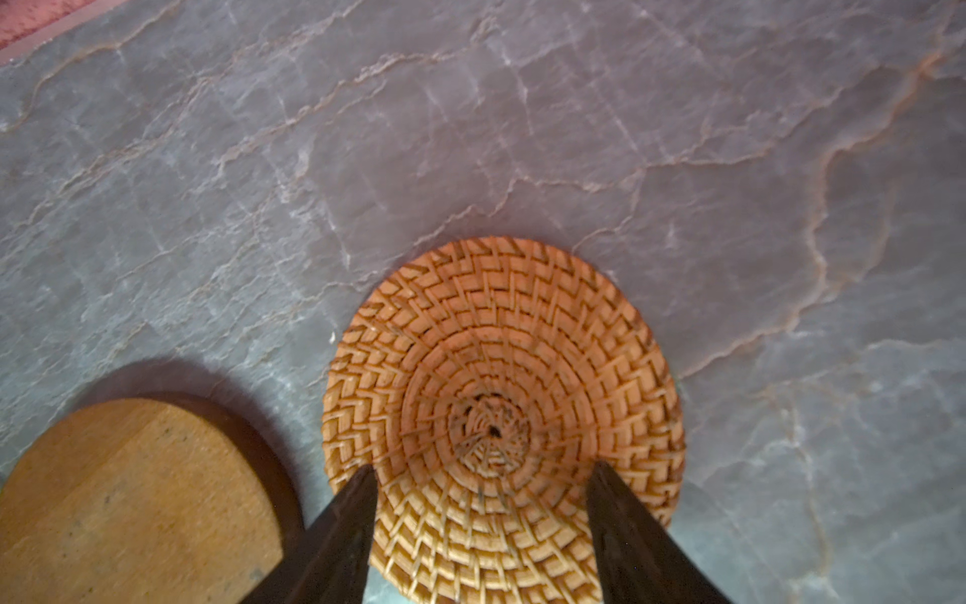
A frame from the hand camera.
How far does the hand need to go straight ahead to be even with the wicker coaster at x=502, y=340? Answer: 2.2 centimeters in the pointing direction.
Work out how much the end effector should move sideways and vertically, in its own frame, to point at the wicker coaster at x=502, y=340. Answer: It's 0.7 centimeters to the right and 3.2 centimeters up.
